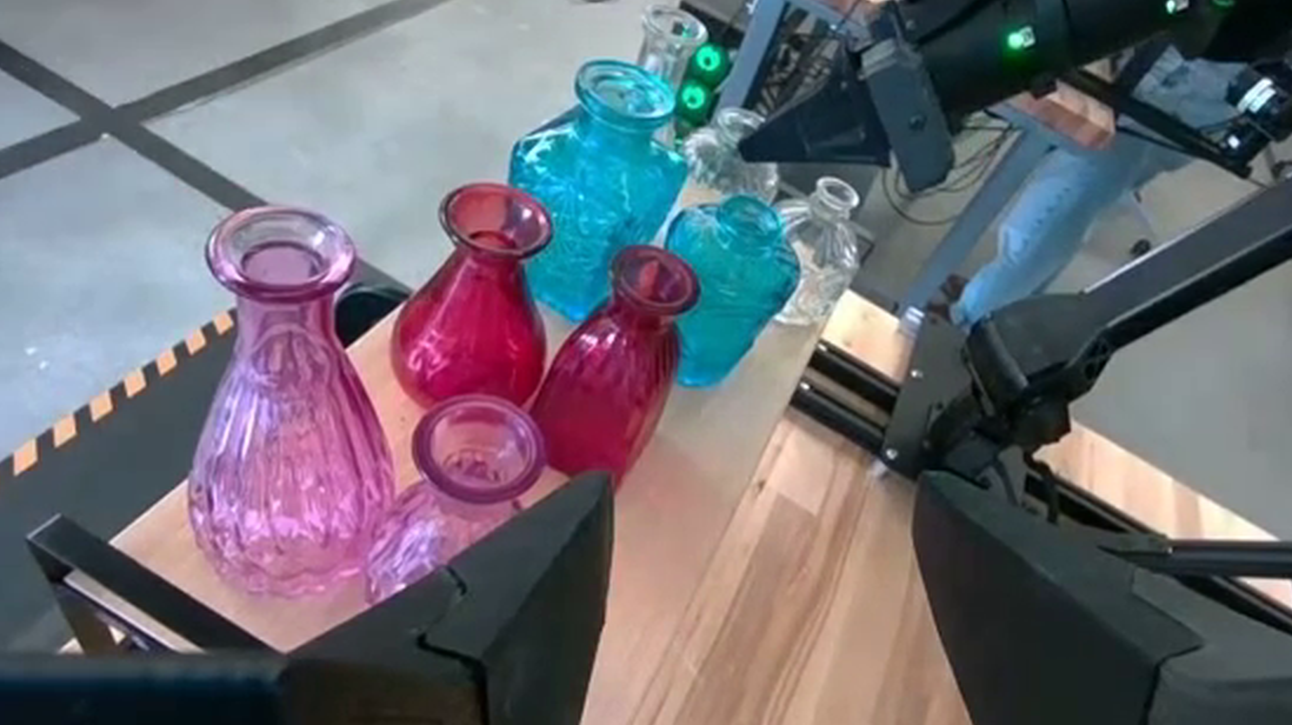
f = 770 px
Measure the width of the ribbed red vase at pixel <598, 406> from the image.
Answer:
5 centimetres
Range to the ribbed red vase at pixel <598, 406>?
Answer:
32 centimetres
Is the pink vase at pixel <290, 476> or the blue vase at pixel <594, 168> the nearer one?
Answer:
the pink vase
